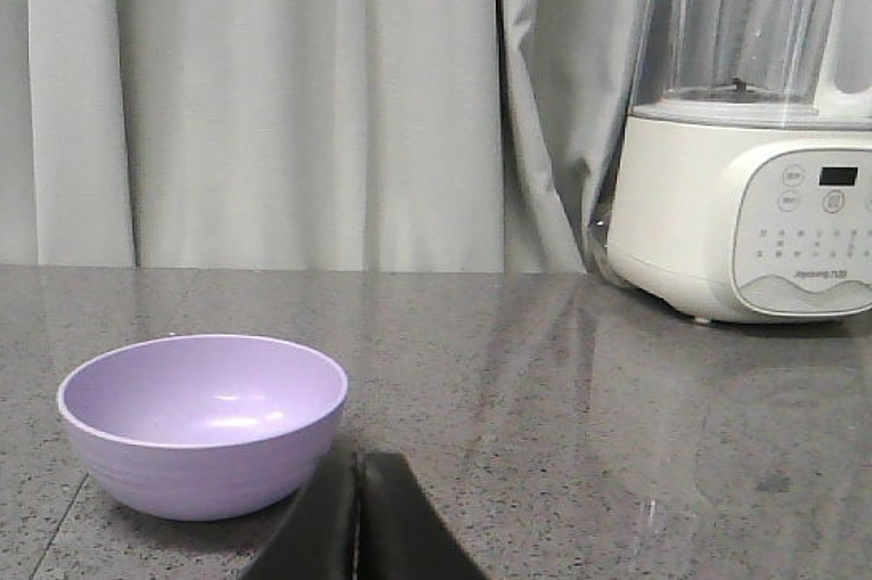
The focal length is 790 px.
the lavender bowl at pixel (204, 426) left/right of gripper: Left
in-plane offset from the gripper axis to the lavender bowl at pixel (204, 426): Left by 3 in / down by 5 in
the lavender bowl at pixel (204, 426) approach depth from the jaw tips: 11 in
